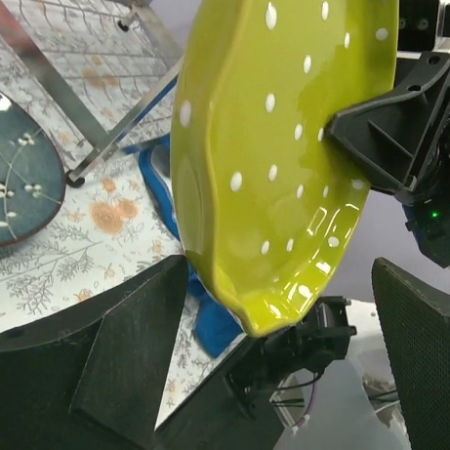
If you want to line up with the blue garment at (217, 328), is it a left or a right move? The blue garment at (217, 328)? left.
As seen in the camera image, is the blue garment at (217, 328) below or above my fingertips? The blue garment at (217, 328) appears below the fingertips in the camera image.
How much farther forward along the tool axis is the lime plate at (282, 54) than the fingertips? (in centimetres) Still 6.2 centimetres.
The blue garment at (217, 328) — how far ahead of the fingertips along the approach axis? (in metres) Roughly 0.128 metres ahead of the tips.
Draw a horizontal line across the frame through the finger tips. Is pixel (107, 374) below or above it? In the frame, pixel (107, 374) is below the finger tips.
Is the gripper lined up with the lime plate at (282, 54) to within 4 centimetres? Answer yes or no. no
